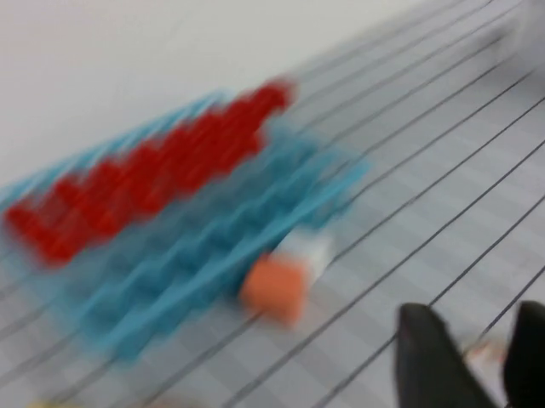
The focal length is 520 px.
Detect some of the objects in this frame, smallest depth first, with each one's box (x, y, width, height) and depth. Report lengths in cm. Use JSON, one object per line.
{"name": "red plastic block", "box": [4, 81, 290, 185], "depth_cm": 33.2}
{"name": "light blue plastic tray", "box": [0, 94, 367, 266], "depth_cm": 35.7}
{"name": "orange block", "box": [239, 254, 69, 72], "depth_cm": 36.9}
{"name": "white block", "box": [273, 228, 61, 56], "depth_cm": 41.1}

